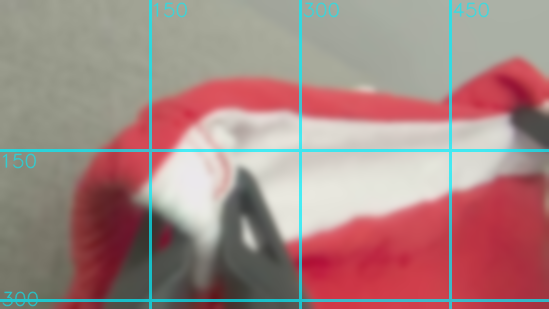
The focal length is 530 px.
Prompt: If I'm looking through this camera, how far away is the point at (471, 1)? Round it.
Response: About 30 in

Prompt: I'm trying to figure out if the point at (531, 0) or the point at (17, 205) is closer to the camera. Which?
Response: The point at (17, 205)

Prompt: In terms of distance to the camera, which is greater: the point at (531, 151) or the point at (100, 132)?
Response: The point at (531, 151)

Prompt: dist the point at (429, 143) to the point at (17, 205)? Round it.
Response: About 6 in

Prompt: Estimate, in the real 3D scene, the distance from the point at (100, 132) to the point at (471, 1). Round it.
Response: About 28 in

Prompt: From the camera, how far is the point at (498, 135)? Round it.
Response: About 11 in

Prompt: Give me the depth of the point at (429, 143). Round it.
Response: About 9 in

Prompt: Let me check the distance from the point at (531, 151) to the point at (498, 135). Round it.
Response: About 1 in

